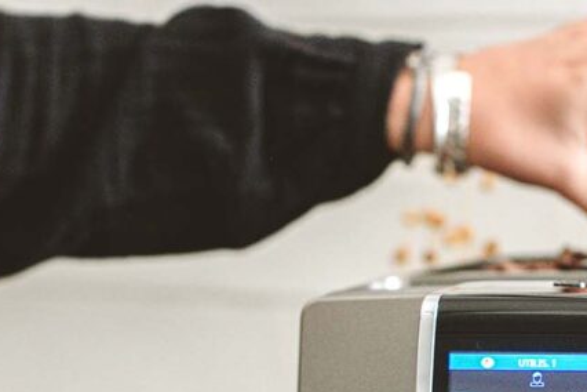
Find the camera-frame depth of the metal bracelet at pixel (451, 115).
about 107.8 centimetres
